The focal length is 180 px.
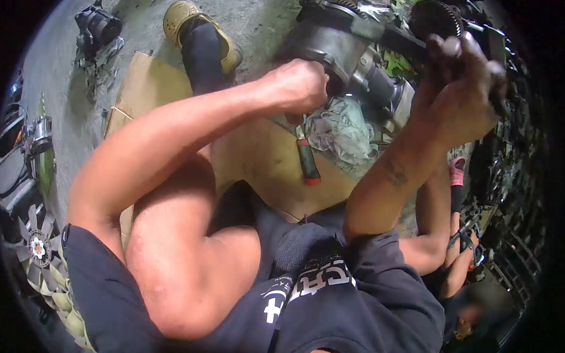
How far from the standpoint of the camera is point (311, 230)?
0.409m

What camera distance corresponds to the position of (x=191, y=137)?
140mm

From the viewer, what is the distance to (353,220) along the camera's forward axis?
0.882 feet

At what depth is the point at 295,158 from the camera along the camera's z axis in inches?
18.82

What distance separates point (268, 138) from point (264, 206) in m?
0.172

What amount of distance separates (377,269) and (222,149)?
428 millimetres

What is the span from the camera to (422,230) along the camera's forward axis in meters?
0.382

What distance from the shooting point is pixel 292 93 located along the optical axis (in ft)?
0.618

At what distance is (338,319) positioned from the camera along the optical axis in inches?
5.84

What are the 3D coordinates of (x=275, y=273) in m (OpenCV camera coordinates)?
(-0.012, 0.180, 0.306)

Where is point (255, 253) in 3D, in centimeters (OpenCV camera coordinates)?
(-4.5, 13.1, 29.1)

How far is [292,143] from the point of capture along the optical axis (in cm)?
46.6

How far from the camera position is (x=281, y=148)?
1.540 feet

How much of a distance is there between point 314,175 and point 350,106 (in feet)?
0.665

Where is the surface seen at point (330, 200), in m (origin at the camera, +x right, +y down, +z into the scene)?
(0.141, 0.069, 0.520)
